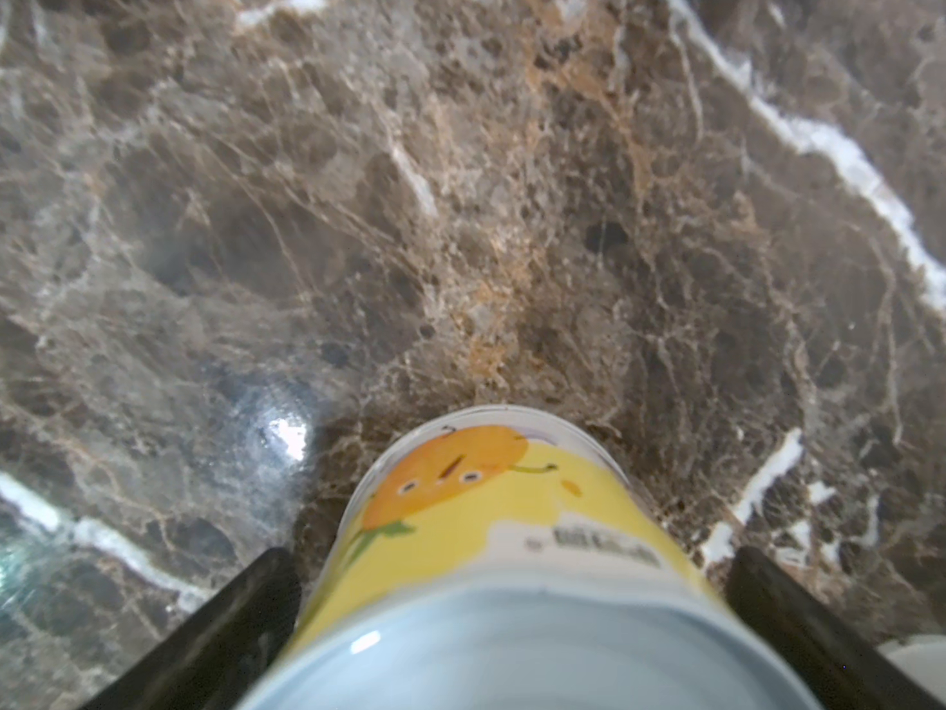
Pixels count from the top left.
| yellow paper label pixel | (500, 530) |
